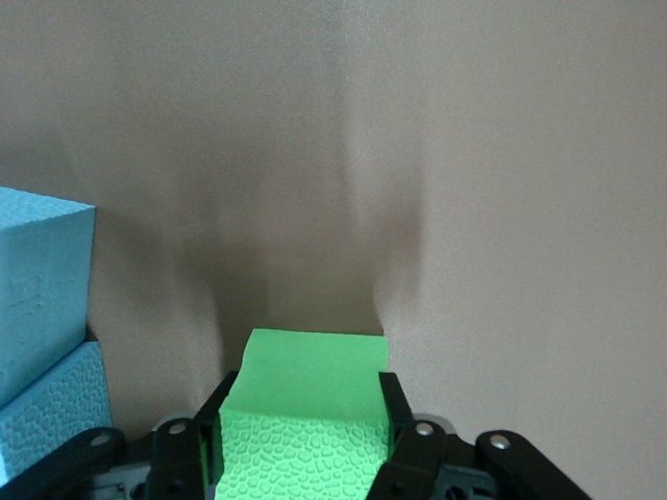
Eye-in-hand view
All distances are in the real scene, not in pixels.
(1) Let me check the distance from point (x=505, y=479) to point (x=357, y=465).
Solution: About 4.5 centimetres.
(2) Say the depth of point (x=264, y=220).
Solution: That's 16.7 centimetres.
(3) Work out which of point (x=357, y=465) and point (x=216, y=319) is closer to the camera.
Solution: Point (x=357, y=465) is nearer the lens.
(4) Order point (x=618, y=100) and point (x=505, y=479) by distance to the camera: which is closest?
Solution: Point (x=505, y=479) is in front.
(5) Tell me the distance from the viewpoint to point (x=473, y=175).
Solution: Close to 16.8 centimetres.
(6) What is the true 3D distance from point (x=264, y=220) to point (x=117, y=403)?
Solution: About 11.1 centimetres, straight-line.
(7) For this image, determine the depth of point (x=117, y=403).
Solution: 18.5 centimetres, roughly.
